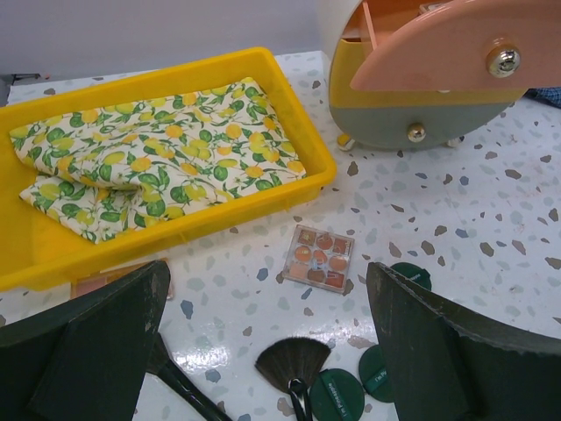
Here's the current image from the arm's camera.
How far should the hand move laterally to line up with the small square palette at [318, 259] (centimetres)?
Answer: 4.6 cm to the right
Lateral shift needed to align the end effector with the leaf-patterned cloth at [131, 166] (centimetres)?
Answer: 15.8 cm to the left
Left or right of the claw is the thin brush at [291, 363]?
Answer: right
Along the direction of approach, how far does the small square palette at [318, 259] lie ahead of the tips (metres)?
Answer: 0.137 m
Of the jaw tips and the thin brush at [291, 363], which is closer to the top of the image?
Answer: the jaw tips
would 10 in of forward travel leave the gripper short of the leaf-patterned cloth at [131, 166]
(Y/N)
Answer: N
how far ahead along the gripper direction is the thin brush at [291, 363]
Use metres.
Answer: 0.031 m
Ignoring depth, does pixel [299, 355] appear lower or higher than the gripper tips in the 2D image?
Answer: lower
